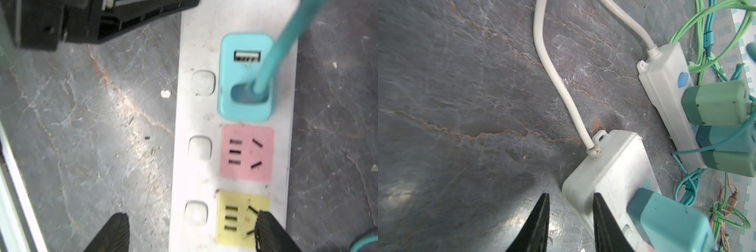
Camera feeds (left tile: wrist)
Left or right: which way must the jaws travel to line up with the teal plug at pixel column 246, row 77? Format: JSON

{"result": "right"}

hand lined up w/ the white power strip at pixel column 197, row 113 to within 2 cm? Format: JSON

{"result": true}

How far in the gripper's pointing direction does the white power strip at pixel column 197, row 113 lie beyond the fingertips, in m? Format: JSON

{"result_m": 0.077}

